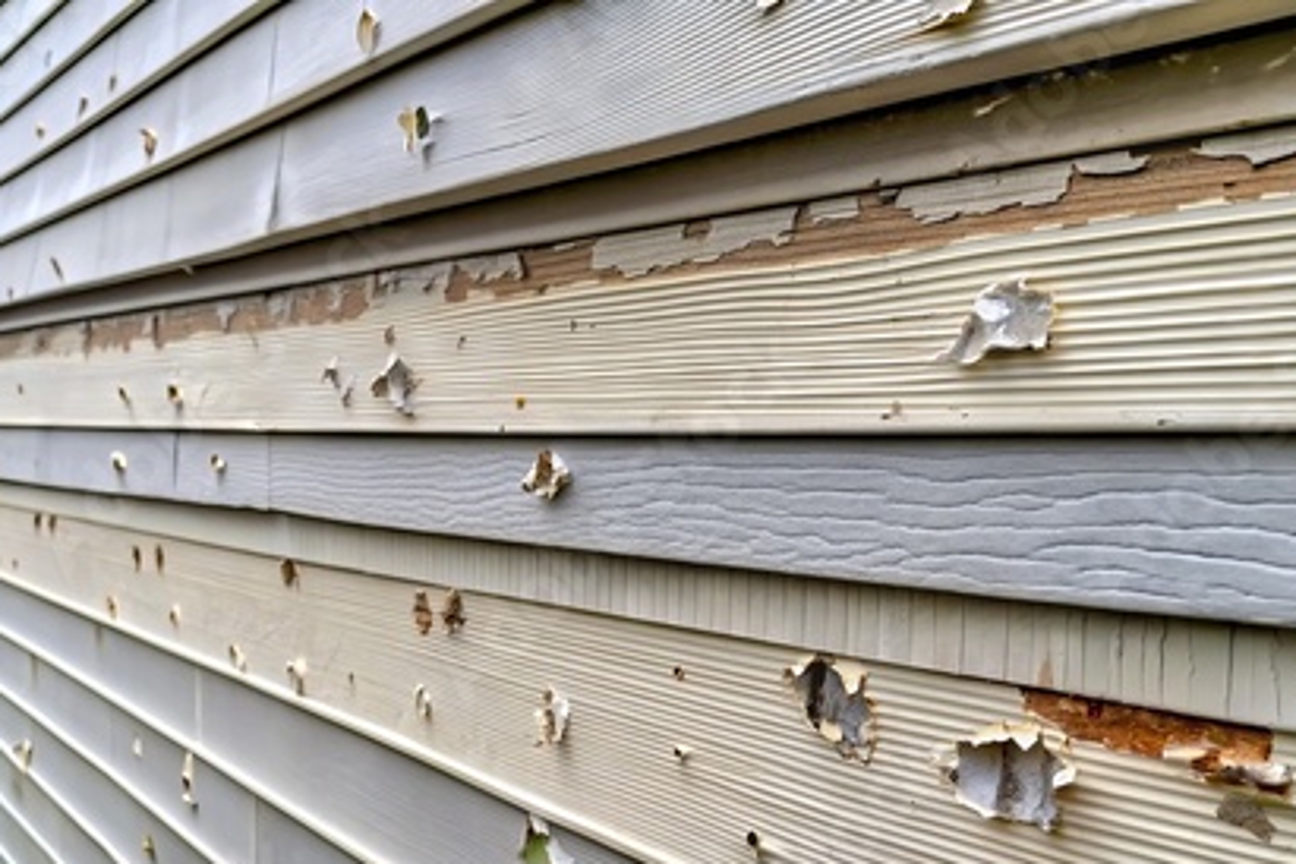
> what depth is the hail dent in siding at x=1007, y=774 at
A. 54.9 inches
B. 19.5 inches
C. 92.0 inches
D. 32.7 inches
B
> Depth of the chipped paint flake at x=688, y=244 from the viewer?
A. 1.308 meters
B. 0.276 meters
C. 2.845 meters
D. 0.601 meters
D
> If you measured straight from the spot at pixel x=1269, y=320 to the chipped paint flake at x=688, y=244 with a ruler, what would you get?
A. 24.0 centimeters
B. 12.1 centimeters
A
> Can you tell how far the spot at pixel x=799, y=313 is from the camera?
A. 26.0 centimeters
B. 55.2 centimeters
B
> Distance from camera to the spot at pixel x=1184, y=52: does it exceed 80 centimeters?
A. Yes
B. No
B
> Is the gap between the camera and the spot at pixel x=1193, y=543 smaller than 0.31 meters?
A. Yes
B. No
B
